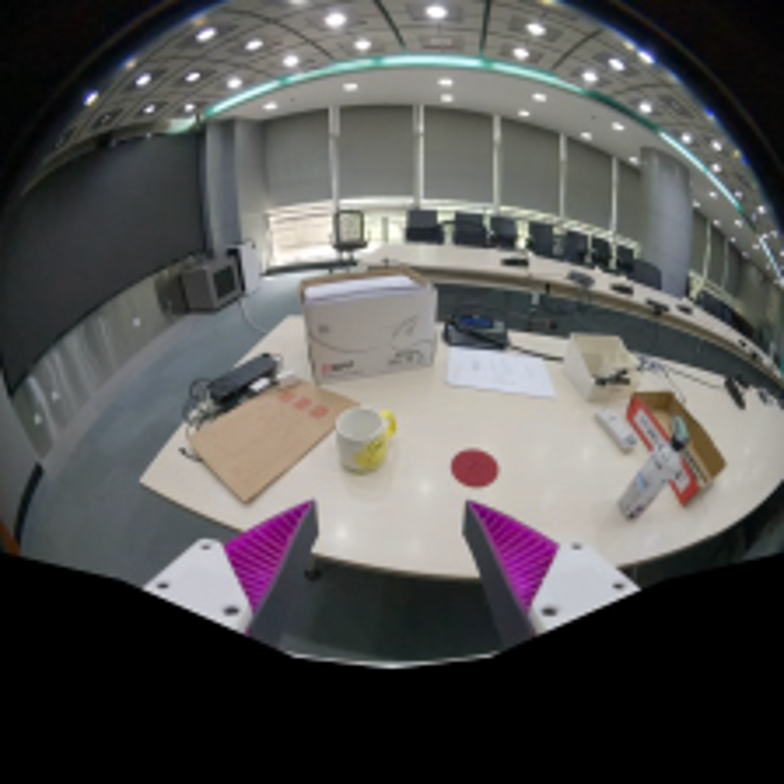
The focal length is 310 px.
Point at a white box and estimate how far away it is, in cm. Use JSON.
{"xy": [589, 358], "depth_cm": 74.0}
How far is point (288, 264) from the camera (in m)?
4.941
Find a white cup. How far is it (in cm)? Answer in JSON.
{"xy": [372, 446], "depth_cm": 50.6}
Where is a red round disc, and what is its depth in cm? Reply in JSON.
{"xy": [470, 467], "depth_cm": 54.6}
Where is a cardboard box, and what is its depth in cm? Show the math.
Pixel: (369, 334)
Endpoints: (310, 331), (431, 315)
Span in pixels = sqrt((431 - 310)**2 + (331 - 315)**2) = 122 px
Actual span ~ 29.4 cm
Depth = focal length * actual span / span in pixels = 310 * 29.4 / 122 = 74.7 cm
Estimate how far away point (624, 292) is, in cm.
175.3
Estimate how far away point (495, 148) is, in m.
3.817
